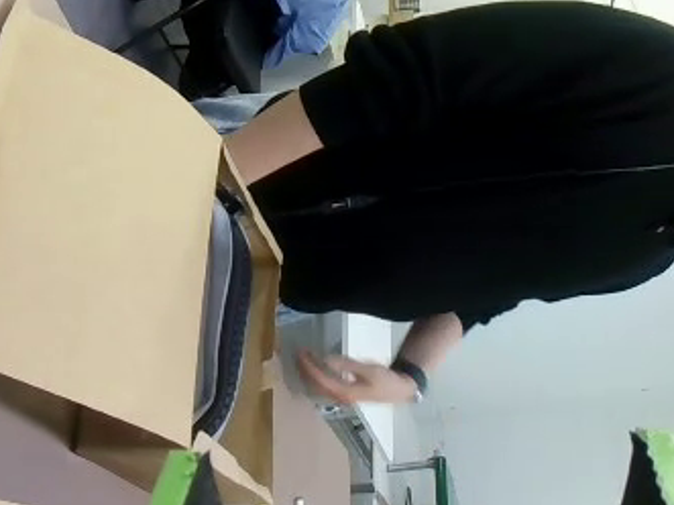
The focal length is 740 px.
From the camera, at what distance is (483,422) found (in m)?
3.884

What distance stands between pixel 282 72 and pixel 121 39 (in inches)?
19.98

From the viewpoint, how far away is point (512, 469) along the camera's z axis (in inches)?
144.53

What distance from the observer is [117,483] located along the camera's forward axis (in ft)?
1.640

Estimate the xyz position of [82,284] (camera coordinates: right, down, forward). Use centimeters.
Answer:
(-14.4, 1.7, 40.0)

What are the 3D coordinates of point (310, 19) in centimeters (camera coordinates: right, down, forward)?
(-8.6, -68.4, 210.0)

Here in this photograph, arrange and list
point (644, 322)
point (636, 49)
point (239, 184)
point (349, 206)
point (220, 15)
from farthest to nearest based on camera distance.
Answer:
point (644, 322) → point (220, 15) → point (349, 206) → point (636, 49) → point (239, 184)

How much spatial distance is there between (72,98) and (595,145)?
0.585 m

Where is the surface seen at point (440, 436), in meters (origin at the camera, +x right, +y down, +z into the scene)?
(0.552, 1.000, 3.888)

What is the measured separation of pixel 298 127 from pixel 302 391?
1.232ft

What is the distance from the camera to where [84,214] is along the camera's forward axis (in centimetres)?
41.5

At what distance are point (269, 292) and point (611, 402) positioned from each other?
356.0 centimetres

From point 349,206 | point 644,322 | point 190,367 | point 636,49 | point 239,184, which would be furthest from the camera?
point 644,322

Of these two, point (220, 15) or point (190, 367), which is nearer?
point (190, 367)

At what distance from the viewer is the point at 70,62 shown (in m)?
0.445

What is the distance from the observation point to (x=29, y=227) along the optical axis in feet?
1.275

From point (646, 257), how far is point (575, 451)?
10.125 feet

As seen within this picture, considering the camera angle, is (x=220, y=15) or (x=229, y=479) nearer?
(x=229, y=479)

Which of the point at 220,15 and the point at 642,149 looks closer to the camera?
the point at 642,149

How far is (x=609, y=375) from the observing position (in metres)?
3.692

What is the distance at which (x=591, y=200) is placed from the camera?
820mm

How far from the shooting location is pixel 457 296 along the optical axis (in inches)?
36.66

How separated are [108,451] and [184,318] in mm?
102
